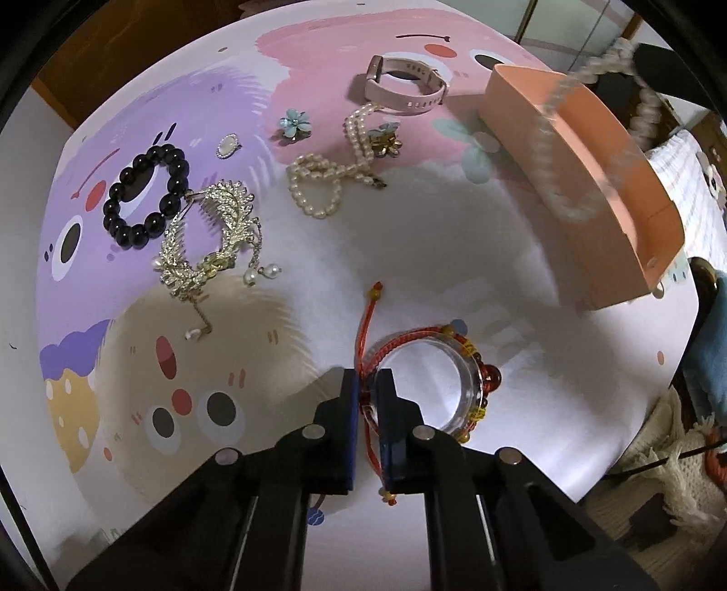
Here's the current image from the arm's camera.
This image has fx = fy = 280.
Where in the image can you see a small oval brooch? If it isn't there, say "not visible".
[226, 146]

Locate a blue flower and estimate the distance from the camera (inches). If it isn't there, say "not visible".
[295, 123], 5.7 inches

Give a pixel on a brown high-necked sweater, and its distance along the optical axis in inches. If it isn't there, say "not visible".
not visible

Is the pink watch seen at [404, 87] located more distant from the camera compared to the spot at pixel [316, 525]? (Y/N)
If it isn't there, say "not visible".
Y

